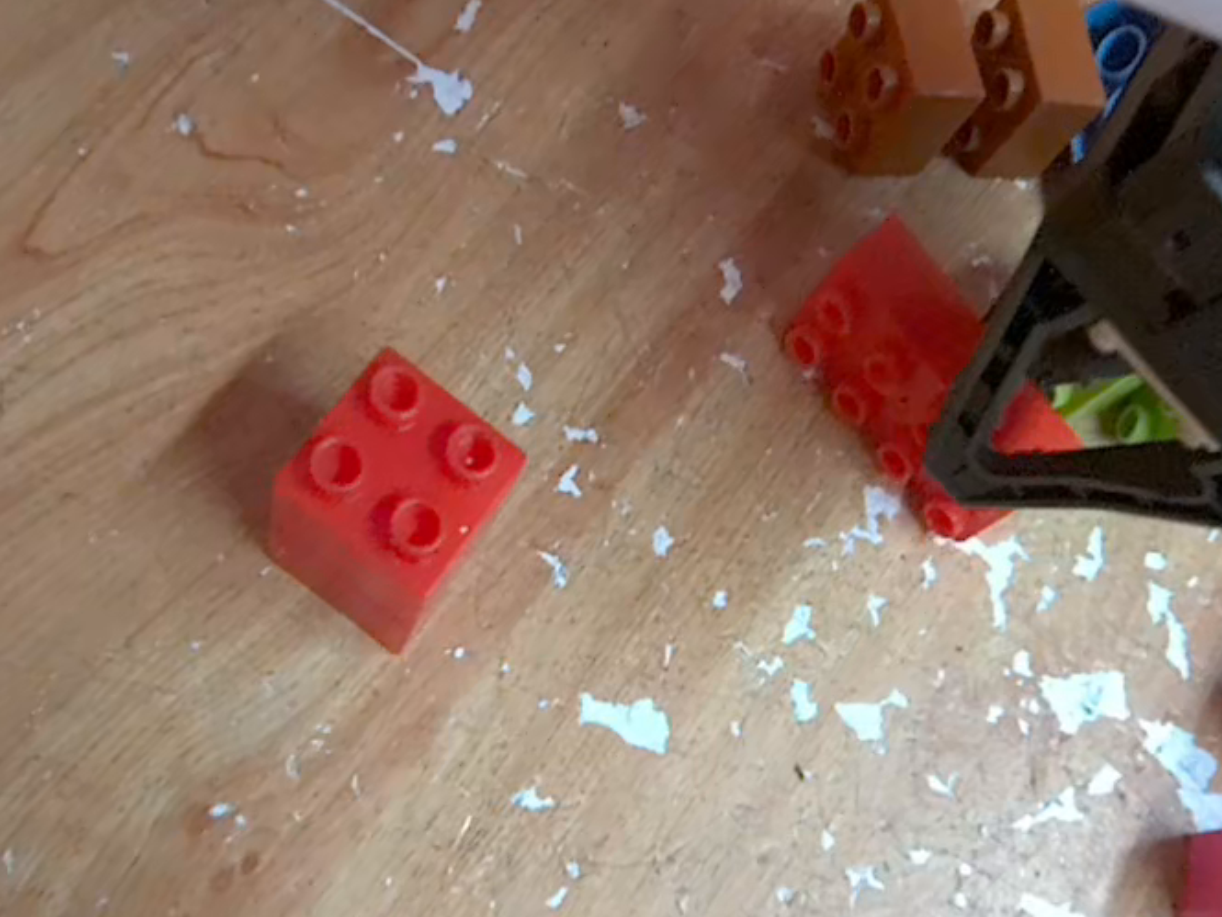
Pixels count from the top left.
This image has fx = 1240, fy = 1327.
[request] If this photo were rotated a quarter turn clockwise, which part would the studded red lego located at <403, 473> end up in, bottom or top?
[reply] Top.
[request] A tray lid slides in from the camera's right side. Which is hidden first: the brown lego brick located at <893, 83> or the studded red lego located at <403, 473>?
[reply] The brown lego brick.
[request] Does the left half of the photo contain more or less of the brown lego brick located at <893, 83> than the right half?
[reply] Less.
